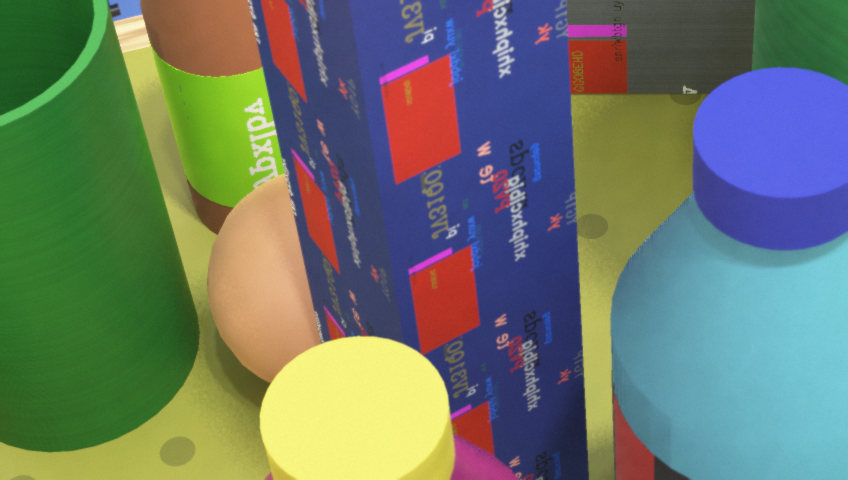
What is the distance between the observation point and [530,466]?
43.2cm

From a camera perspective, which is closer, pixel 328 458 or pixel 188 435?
pixel 328 458

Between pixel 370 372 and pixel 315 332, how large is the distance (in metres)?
0.146

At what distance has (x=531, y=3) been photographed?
33.3 centimetres

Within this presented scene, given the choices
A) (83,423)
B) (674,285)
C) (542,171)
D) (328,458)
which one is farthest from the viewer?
(83,423)

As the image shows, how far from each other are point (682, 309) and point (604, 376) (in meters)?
0.153

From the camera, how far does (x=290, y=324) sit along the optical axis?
0.454 m

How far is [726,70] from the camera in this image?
54.2 cm

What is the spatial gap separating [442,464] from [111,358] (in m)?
0.182

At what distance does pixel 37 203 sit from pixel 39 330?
0.041 metres

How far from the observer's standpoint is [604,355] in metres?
0.492

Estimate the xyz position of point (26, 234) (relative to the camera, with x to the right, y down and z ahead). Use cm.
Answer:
(-8.8, -0.1, 42.8)

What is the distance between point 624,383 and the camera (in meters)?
0.354

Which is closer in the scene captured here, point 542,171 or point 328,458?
point 328,458

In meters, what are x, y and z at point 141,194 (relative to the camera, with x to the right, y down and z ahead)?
(-0.066, -0.011, 0.452)

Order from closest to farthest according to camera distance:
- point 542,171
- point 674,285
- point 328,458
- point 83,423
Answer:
point 328,458 < point 674,285 < point 542,171 < point 83,423

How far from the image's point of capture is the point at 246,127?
0.493 metres

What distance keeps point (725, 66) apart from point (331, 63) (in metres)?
0.230

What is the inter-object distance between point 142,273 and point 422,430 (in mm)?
176

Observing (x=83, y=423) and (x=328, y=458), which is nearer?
(x=328, y=458)

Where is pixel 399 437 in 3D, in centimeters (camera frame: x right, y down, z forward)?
(-0.4, 3.1, 30.0)

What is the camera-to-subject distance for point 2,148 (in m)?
0.408

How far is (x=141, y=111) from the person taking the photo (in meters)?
0.567
